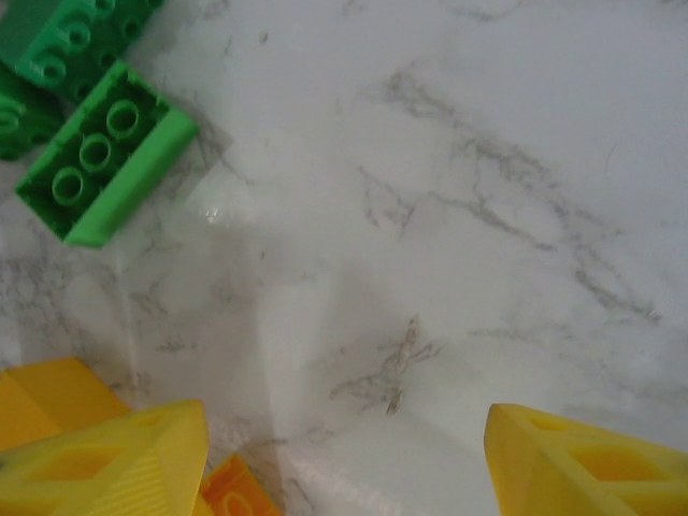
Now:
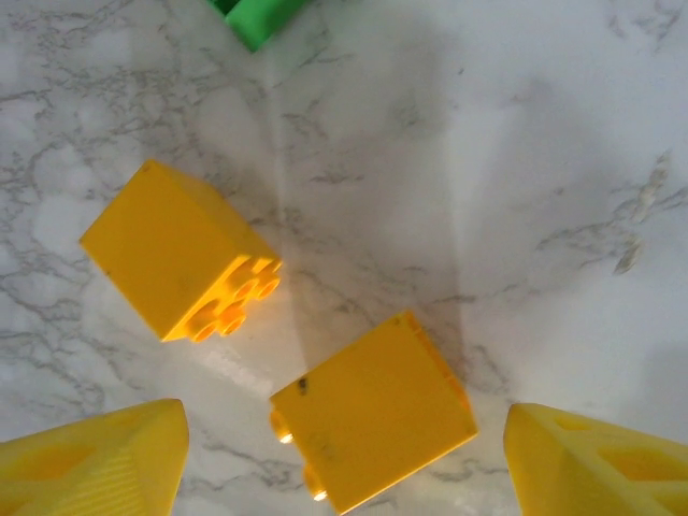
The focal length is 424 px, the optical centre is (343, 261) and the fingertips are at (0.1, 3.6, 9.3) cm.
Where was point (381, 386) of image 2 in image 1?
out of view
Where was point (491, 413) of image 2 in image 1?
out of view
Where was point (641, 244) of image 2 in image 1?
[403, 390]
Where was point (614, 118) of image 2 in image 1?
[377, 290]
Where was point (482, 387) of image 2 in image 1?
[298, 513]
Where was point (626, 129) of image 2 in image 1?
[386, 298]
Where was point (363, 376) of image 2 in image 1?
out of view
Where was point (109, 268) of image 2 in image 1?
out of view
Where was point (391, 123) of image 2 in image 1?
[214, 299]
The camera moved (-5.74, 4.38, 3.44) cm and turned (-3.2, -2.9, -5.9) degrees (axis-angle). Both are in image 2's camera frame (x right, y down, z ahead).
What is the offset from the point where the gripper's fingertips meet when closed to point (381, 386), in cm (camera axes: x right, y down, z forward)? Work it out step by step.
Same point in image 1: out of view, so can't triangulate
Depth ≈ 10.3 cm
Right of the camera = (x − centre x) × depth ÷ focal length = (381 − 343) × 10.3 ÷ 424 = 0.9 cm
Down from the camera = (y − centre y) × depth ÷ focal length = (386 − 261) × 10.3 ÷ 424 = 3.0 cm
From the fingertips = (right, down, depth) − fingertips = (0.9, 3.0, 10.3) − (0.1, 3.6, 9.3) = (0.8, -0.6, 1.0) cm
If I closed now, would that point be between the fingertips? maybe
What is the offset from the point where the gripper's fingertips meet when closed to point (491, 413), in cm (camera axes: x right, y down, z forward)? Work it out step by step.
Same point in image 1: out of view, so can't triangulate
Depth ≈ 12.0 cm
Right of the camera = (x − centre x) × depth ÷ focal length = (491 − 343) × 12.0 ÷ 424 = 4.2 cm
Down from the camera = (y − centre y) × depth ÷ focal length = (413 − 261) × 12.0 ÷ 424 = 4.3 cm
From the fingertips = (right, down, depth) − fingertips = (4.2, 4.3, 12.0) − (0.1, 3.6, 9.3) = (4.1, 0.7, 2.7) cm
If I closed now, would that point be between the fingertips? no
